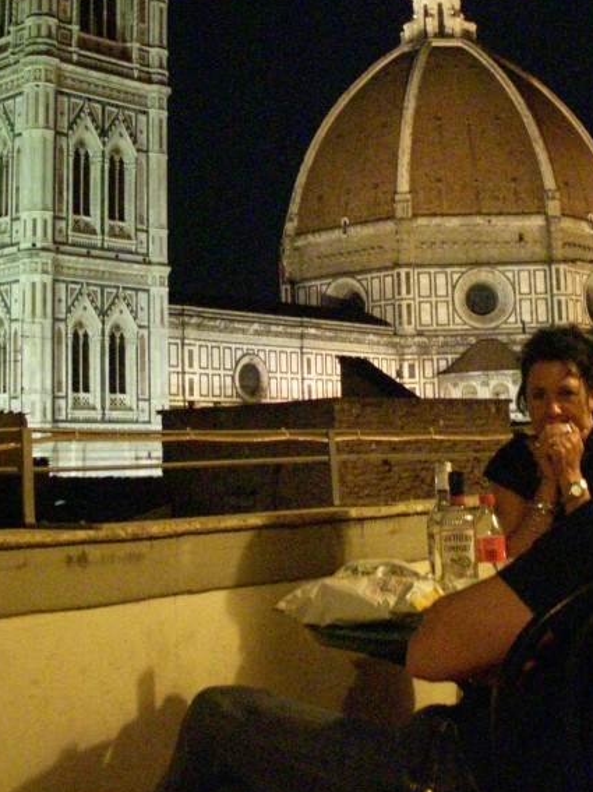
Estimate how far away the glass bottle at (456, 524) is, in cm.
244.8
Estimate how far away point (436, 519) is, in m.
2.502
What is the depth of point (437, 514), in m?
2.502
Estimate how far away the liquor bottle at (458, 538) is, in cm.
244.8
